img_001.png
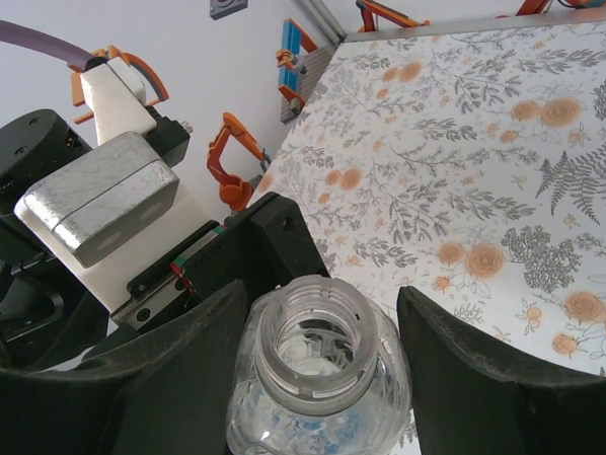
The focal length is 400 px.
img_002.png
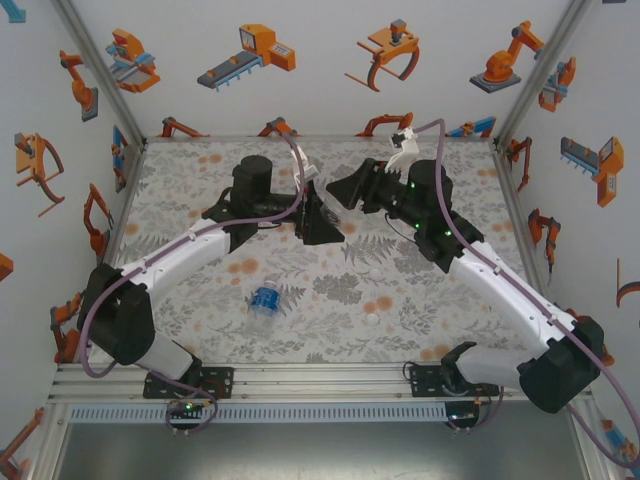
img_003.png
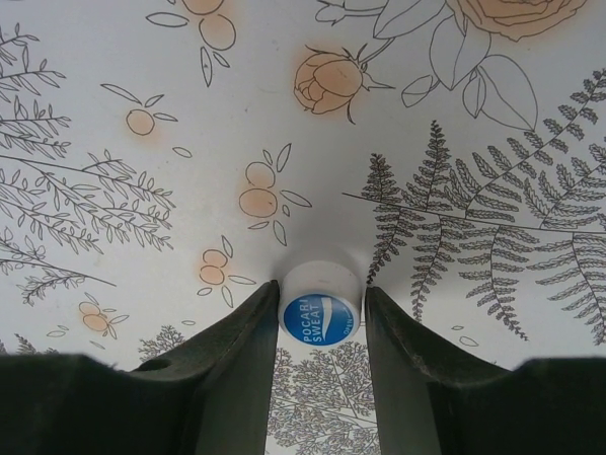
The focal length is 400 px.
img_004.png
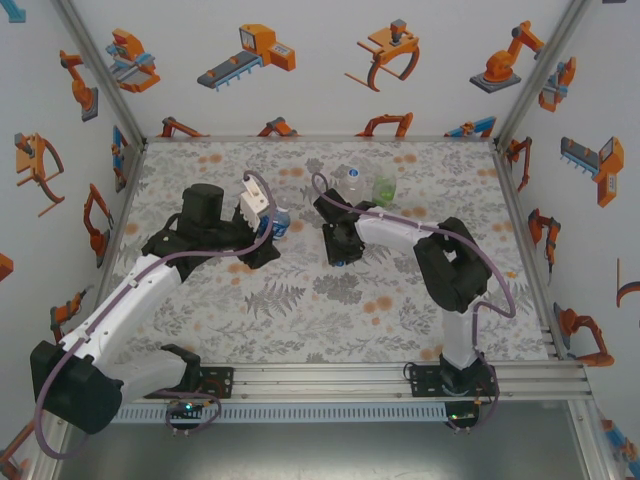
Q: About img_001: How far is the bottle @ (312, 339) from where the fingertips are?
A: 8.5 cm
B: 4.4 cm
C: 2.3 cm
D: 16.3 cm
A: C
